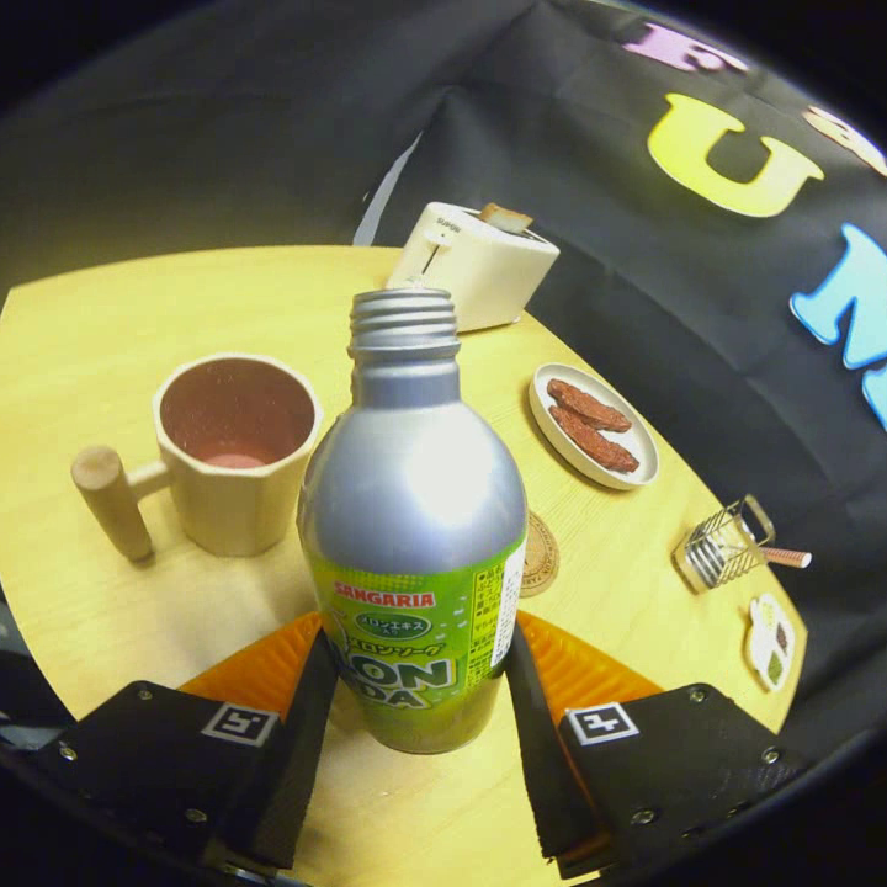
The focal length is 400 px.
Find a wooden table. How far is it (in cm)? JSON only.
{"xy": [142, 616], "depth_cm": 18.6}
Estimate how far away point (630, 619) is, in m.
0.30
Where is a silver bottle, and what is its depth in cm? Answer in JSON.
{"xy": [413, 519], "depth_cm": 8.4}
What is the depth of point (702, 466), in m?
0.61
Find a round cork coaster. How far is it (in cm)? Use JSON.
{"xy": [538, 556], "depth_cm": 31.6}
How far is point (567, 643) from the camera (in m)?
0.11
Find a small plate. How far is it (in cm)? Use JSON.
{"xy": [593, 425], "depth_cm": 45.5}
